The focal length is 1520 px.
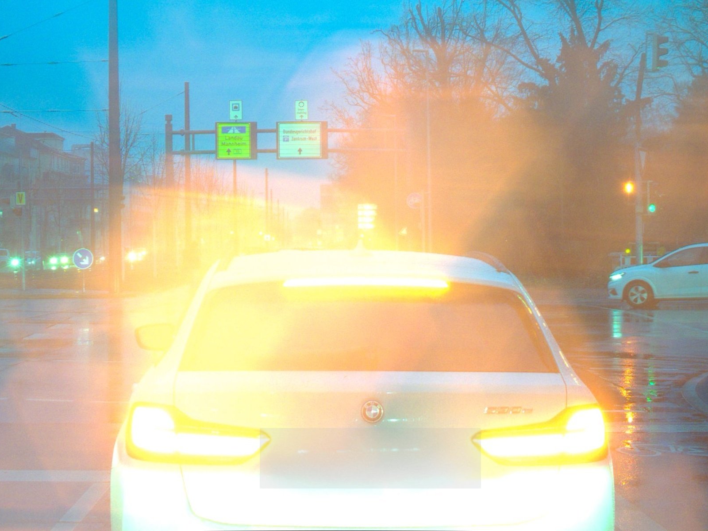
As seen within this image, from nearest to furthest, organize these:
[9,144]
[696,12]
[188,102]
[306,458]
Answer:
[306,458] < [696,12] < [9,144] < [188,102]

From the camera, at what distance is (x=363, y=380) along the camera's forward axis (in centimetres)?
487

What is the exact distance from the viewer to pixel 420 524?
485cm

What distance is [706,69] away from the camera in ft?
54.5

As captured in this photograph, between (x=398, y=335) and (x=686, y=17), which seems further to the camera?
(x=686, y=17)

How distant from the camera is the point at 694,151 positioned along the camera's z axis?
54.8 feet

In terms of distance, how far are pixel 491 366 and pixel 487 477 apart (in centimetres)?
36

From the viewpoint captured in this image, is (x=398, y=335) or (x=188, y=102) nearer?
(x=398, y=335)

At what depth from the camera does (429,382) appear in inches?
194

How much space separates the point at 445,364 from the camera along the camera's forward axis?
489 cm

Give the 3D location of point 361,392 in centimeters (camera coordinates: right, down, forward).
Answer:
(2, 41, 489)

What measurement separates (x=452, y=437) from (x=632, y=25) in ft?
41.0

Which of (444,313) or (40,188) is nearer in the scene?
(444,313)

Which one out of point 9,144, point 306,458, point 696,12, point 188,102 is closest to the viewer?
point 306,458

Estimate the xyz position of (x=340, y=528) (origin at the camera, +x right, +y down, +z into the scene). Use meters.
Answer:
(-0.04, 0.83, 4.85)

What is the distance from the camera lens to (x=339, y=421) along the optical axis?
15.9ft

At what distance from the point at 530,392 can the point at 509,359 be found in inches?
5.2

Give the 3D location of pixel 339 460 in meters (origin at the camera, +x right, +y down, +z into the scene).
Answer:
(-0.05, 0.62, 4.85)

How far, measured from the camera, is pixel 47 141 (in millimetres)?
48616

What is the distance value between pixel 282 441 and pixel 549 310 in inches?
40.8

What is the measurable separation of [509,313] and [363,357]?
0.49 m

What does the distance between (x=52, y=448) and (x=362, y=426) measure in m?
1.00

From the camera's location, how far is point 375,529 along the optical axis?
485 cm
